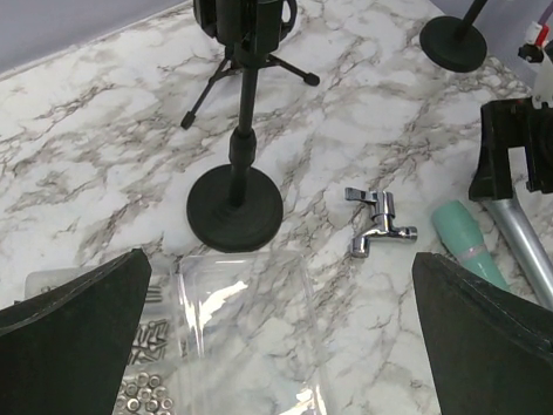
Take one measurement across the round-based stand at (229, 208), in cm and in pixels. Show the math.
Real size ≈ 10.7 cm
Opposite edges: (188, 202), (282, 216)
Size in pixels = √((282 − 188)² + (216 − 202)²) = 95 px
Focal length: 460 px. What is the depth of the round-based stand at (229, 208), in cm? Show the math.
Distance from the camera = focal length × real size ÷ size in pixels = 460 × 10.7 ÷ 95 = 51.8 cm
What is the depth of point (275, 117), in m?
0.605
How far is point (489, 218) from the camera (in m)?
0.596
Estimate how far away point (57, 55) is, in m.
0.587
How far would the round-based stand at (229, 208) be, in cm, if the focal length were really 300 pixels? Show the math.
Distance from the camera = focal length × real size ÷ size in pixels = 300 × 10.7 ÷ 95 = 33.8 cm
